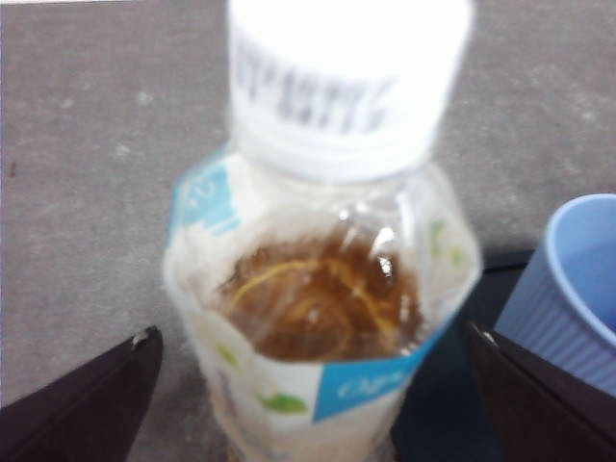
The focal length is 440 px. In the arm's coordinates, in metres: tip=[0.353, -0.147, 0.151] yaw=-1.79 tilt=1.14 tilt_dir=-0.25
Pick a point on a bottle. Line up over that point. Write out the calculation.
Bottle: pixel (322, 290)
Going straight down, the gripper lands at: (317, 347)
Error right in the picture ≈ 0.002 m
Error up in the picture ≈ 0.022 m
Picture right, in the arm's axes = (cos(yaw), sin(yaw)) = (cos(-1.79), sin(-1.79)) = (-0.217, -0.976)
Picture up, in the arm's axes = (-sin(yaw), cos(yaw)) = (0.976, -0.217)
Move = error right × picture right + error up × picture up = 0.002 × (-0.217, -0.976) + 0.022 × (0.976, -0.217) = (0.021, -0.007) m
Goal = tip + move = (0.353, -0.147) + (0.021, -0.007) = (0.374, -0.154) m
Length of the move = √(0.021² + (-0.007)²) = 0.022 m
Already lined up (within 0.02 m)? 0.022 ≥ 0.02, so no
